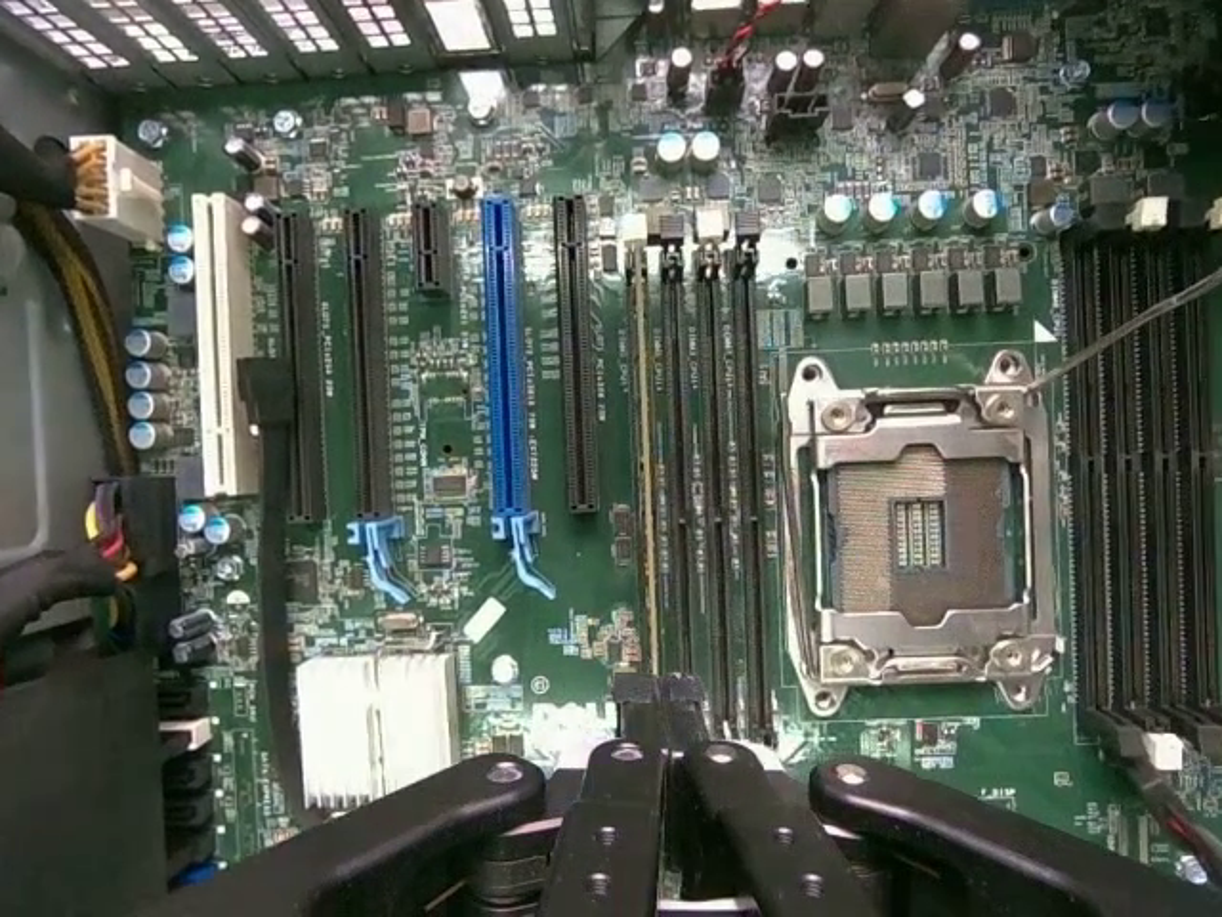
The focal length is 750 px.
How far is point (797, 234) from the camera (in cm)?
21.8
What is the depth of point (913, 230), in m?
0.22
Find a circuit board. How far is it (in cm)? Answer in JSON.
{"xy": [1007, 132], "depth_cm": 21.5}
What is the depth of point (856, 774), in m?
0.10
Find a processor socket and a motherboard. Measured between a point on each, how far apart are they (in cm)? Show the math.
Processor socket: pixel (919, 488), depth: about 21.4 cm
Motherboard: pixel (663, 344), depth: about 21.8 cm
Gap across the image: about 8.4 cm
Depth gap = 21.8 - 21.4 = 0.4 cm
Distance = sqrt(gap across the image^2 + depth gap^2) = sqrt(8.4^2 + 0.4^2) = 8.4 cm
